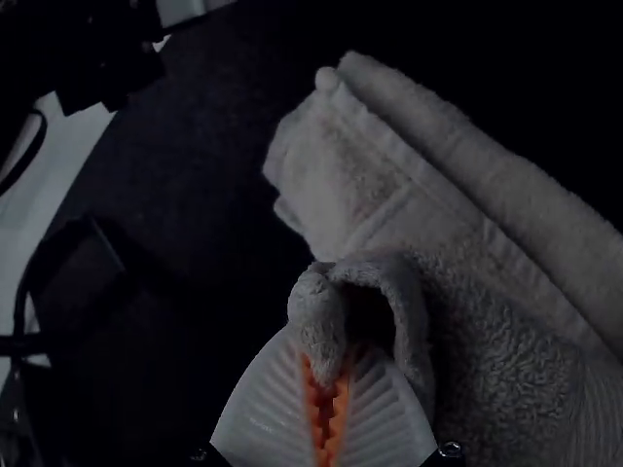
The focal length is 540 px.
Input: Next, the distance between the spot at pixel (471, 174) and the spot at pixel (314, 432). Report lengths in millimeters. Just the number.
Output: 131
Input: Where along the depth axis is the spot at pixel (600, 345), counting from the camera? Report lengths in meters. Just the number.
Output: 0.16
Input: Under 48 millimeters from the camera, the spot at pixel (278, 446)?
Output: No
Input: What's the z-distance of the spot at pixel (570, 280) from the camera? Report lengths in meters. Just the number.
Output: 0.17
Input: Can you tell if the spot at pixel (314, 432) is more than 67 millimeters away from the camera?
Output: Yes
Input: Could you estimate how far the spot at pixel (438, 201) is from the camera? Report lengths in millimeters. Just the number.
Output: 201
